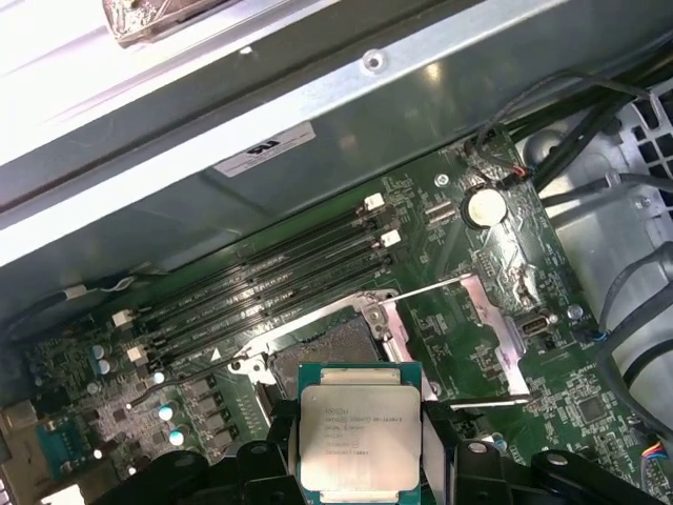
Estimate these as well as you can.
The surface at column 568, row 64 and the surface at column 170, row 475: distance? 21.3 centimeters.
How far away does the surface at column 170, row 475 sit from the point where this was shot? 9.6 centimeters.
I want to know how far the surface at column 24, row 168 is from the camera. 8.4 centimeters.
Which is the more faraway one, the surface at column 174, row 367 or the surface at column 18, row 322? The surface at column 174, row 367.
By how much does the camera's distance to the surface at column 70, row 51 exceed its distance to the surface at column 417, row 387? 11.3 centimeters.
Is the gap between the camera and the surface at column 568, row 64 smaller than 10 centimeters? No.
dist the surface at column 417, row 387 to the surface at column 24, row 168? 12.9 centimeters.
